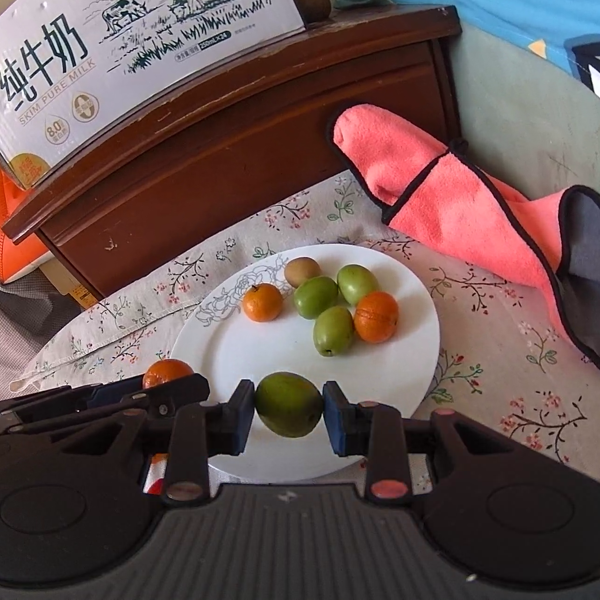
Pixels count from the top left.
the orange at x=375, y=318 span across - 3cm
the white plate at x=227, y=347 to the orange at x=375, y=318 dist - 12cm
